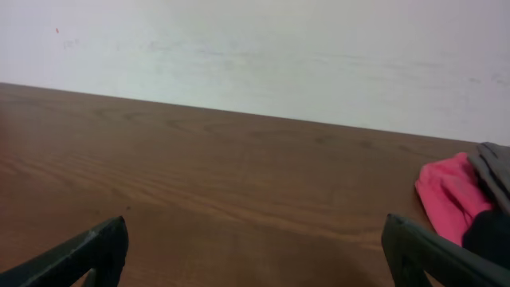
Need to align with the black garment seen at 486,238: what's my horizontal and vertical correction? Roughly is fine.

27 centimetres right, then 16 centimetres down.

How far forward must the end effector still travel before its fingertips draw level with the black garment seen at 486,238? Roughly is fine.

16 centimetres.

how far do I still have to push forward to be even with the red garment seen at 454,199
Roughly is fine.

23 centimetres.

Tell me the sideways distance I'd have to cover to line up with the red garment seen at 454,199. Roughly is fine.

29 centimetres right.

